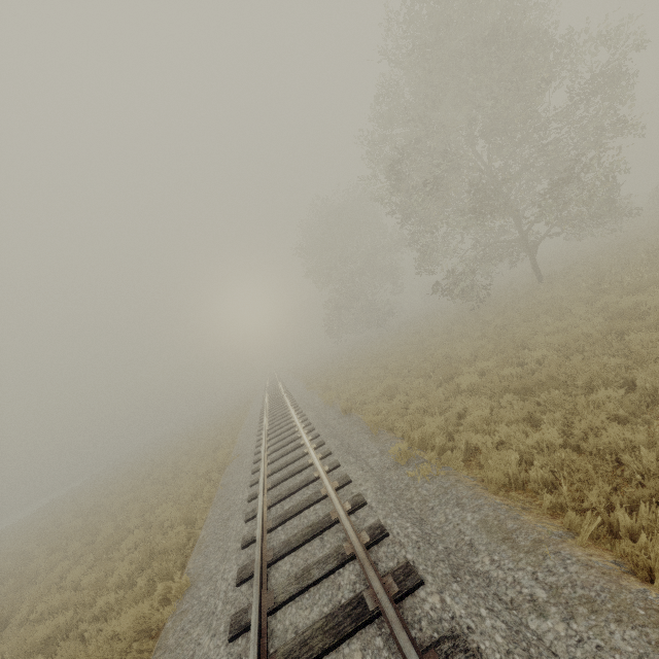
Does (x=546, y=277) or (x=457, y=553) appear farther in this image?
(x=546, y=277)

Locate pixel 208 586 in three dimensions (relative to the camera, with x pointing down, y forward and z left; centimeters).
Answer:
(473, 607, 223)

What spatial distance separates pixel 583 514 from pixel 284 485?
637 centimetres

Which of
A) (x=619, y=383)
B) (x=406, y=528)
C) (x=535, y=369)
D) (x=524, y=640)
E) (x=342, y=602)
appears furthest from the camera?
(x=535, y=369)

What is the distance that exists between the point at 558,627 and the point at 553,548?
35.7 inches

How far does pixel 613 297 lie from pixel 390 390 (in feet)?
26.7

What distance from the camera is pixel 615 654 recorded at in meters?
2.54

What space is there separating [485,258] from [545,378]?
54.6 feet

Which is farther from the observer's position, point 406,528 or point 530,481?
point 530,481

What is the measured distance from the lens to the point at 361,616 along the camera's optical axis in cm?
368

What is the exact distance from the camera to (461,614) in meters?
3.24

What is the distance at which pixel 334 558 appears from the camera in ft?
15.8

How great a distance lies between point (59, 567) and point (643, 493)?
16194mm

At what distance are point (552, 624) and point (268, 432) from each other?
528 inches

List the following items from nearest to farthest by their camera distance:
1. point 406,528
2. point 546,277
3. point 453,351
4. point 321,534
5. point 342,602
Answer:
point 342,602 < point 406,528 < point 321,534 < point 453,351 < point 546,277

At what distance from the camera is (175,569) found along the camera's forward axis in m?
7.68

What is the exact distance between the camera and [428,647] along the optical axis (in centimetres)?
303

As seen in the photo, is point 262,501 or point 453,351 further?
point 453,351

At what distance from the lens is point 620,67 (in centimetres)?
1501

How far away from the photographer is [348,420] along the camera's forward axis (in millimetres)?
11898

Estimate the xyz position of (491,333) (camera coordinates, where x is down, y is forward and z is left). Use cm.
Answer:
(16, 1420, -699)

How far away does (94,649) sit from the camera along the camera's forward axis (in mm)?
5715

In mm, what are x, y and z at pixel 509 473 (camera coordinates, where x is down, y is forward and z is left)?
(2411, 5531, -3016)
